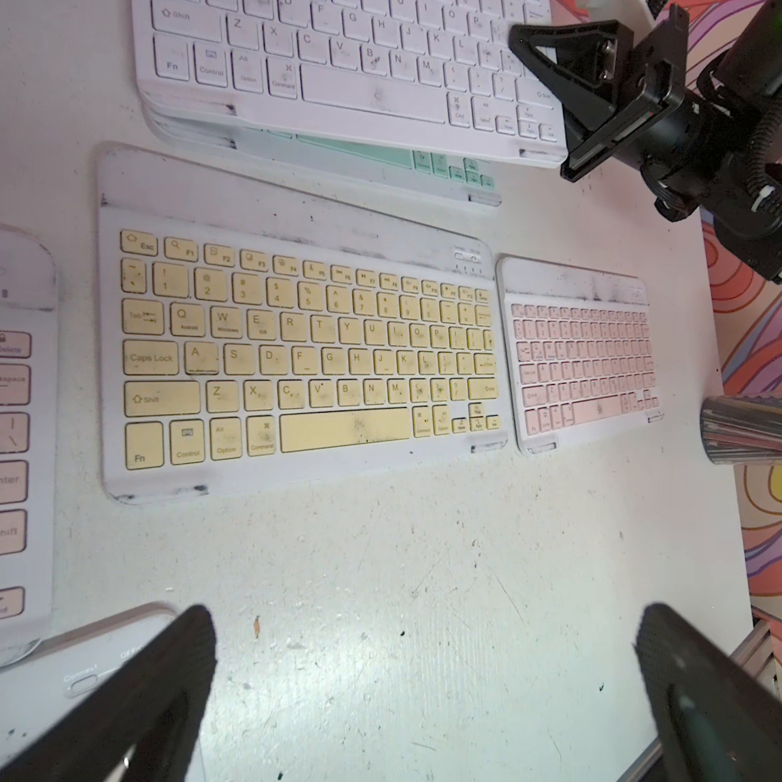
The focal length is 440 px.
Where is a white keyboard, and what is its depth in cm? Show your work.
Location: (408, 74)
Opposite edges: (137, 83), (539, 83)
Apparent size = 539 - 137 = 402 px
True size ≈ 23.6 cm
Depth = focal length × true size / apparent size = 440 × 23.6 / 402 = 25.8 cm
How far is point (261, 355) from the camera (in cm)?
22.5
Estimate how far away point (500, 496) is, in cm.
32.4
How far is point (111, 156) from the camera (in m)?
0.19
